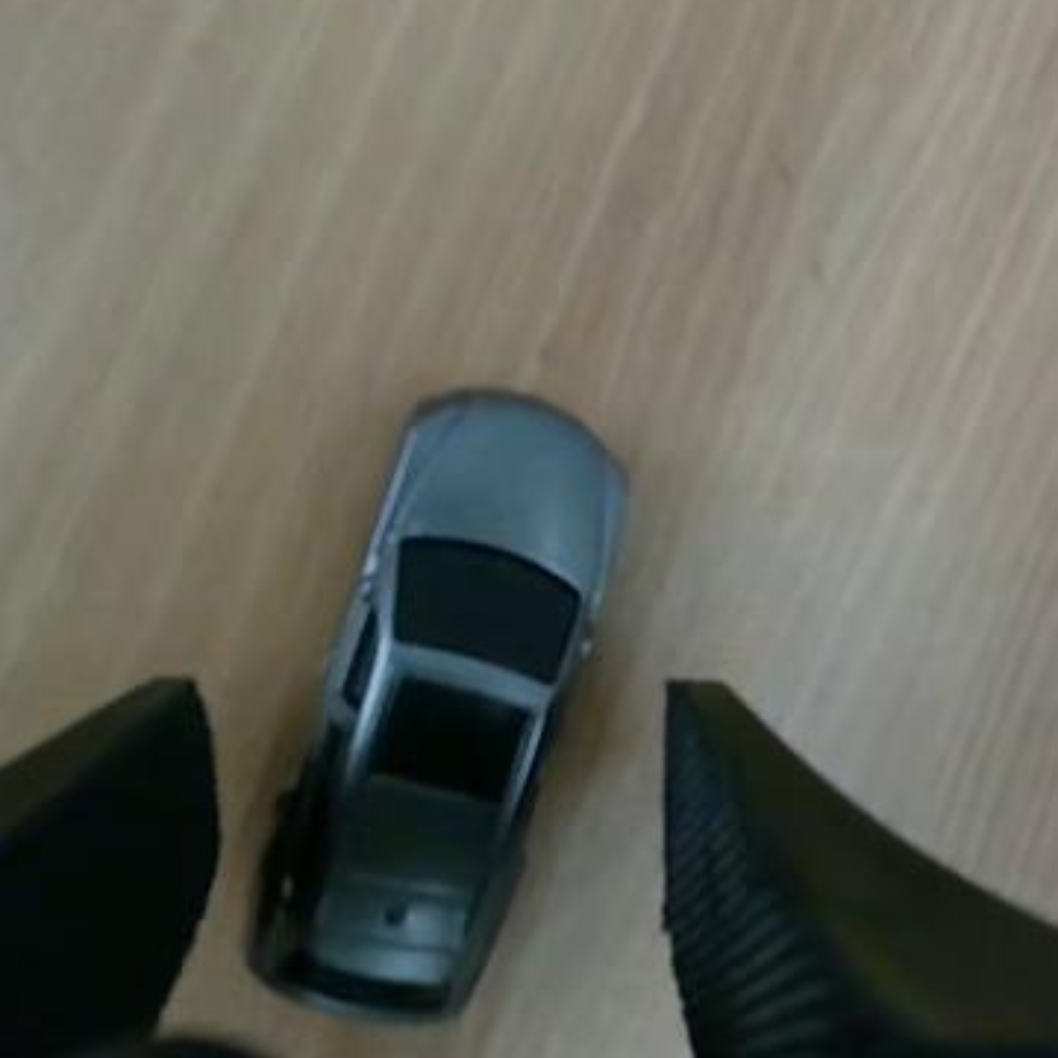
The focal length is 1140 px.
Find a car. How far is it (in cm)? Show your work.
Location: (398, 841)
Edge pixels: (342, 1011), (545, 403)
Size in the image = sqrt((545 - 342)^2 + (1011 - 403)^2) = 641 px
Physical size: about 6.6 cm
Depth = focal length * physical size / size in the image = 1140 * 6.6 / 641 = 11.7 cm
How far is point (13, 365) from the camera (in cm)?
12.9
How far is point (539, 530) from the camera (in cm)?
12.2
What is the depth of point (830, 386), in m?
0.145
